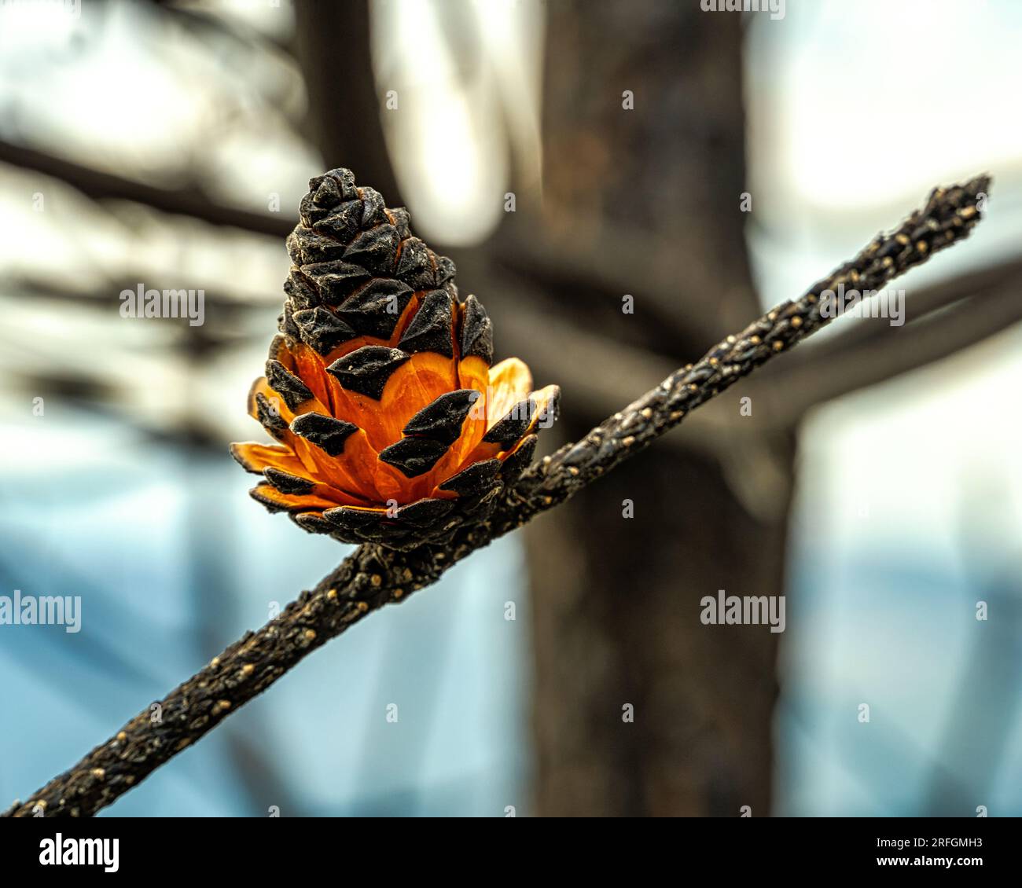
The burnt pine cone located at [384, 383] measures 1.9 inches across.
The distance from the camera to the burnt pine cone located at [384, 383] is 9.4 inches.
